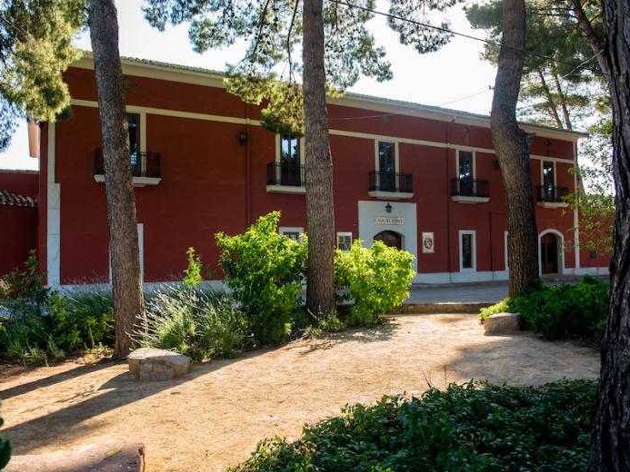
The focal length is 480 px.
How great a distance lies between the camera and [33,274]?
295 inches

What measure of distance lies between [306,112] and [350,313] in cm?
369

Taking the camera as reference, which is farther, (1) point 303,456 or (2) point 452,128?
(2) point 452,128

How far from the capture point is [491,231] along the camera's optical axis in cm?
2245

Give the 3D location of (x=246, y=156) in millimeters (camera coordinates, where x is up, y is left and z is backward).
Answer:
(2757, 2367, -16735)

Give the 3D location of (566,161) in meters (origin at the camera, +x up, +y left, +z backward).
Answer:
(3.79, -12.72, -24.88)

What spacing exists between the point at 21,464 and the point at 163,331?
3.84m

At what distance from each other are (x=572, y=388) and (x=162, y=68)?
1458cm

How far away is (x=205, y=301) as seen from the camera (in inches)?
299

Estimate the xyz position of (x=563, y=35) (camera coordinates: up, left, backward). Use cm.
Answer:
(579, -717, -1422)

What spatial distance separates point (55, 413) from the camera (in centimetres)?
427

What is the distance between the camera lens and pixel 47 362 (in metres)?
6.44

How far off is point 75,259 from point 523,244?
1188 centimetres

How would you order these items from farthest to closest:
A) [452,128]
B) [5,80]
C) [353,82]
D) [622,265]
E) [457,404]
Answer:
[452,128], [353,82], [5,80], [457,404], [622,265]

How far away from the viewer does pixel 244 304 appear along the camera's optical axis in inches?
297

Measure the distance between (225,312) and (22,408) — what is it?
2.96m

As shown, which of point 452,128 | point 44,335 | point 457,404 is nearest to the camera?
point 457,404

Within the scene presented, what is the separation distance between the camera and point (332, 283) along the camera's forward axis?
8426 millimetres

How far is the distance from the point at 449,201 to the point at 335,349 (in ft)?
53.0

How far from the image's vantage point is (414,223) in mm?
20427

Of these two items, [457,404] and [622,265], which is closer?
[622,265]

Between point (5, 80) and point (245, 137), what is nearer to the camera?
point (5, 80)

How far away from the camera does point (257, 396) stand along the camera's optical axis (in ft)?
15.1
